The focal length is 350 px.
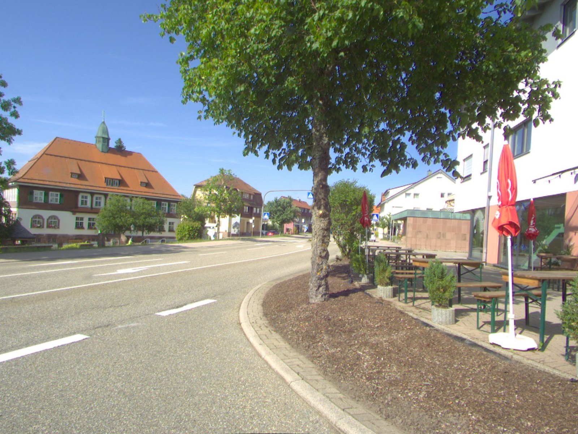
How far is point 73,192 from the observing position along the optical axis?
182 ft

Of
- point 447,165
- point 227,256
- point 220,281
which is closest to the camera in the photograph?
point 447,165

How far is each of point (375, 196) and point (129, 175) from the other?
56956 mm

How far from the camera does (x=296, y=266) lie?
14.9 metres

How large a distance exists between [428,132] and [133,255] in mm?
14216

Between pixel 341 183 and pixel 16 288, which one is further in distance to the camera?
pixel 341 183

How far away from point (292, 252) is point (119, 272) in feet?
44.0

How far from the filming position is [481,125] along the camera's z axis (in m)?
6.45

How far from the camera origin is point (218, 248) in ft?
78.5

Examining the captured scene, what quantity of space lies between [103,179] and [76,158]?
5610mm

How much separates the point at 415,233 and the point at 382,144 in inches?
1062

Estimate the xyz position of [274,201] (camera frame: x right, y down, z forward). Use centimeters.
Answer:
(-236, -223, 5431)

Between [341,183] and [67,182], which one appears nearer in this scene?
[341,183]

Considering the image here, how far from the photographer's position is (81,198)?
5655 cm

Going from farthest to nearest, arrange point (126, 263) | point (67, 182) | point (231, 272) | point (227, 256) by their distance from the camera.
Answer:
point (67, 182), point (227, 256), point (126, 263), point (231, 272)

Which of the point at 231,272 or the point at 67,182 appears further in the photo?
the point at 67,182

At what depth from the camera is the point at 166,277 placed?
10.3 metres

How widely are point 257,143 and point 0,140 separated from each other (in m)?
14.9

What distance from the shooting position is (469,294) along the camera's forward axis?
25.1 ft

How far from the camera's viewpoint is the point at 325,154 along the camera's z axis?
6.57 meters

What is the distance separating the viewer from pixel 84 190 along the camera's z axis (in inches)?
2218

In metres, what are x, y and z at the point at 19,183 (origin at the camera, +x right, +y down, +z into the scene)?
(-39.69, -4.71, 49.85)

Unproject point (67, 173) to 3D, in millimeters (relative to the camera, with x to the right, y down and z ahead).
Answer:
(-36263, -6902, 55994)
